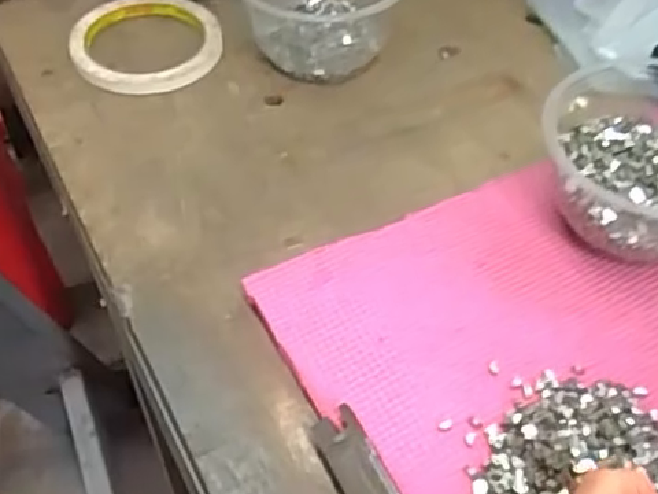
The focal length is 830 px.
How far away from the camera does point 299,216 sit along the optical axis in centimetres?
46.3

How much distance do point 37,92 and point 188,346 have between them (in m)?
0.226

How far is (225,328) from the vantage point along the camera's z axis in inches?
16.31

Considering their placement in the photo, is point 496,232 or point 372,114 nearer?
point 496,232

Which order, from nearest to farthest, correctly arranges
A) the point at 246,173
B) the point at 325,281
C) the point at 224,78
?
the point at 325,281, the point at 246,173, the point at 224,78

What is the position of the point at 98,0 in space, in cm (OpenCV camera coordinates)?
(-16.1, -17.2, 58.9)

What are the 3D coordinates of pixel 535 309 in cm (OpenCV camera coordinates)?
(10.4, 3.2, 41.2)

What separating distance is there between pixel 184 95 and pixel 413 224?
0.594ft

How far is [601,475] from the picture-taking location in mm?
300

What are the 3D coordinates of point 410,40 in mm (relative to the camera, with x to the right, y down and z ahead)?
(56, -142, 568)

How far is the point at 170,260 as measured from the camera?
0.441 m

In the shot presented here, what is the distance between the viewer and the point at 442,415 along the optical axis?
37.1cm

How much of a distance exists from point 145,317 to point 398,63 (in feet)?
0.803

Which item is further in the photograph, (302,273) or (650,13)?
(650,13)

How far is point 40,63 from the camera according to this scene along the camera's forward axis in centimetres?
54.4

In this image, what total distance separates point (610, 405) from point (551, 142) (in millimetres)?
143

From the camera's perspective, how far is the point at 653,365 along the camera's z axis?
389mm

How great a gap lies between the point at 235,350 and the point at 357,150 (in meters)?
0.156

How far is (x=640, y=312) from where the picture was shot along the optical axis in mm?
411

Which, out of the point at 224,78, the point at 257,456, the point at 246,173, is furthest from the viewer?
the point at 224,78

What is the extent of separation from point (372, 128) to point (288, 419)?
20.3 cm

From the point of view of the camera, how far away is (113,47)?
56.0 cm
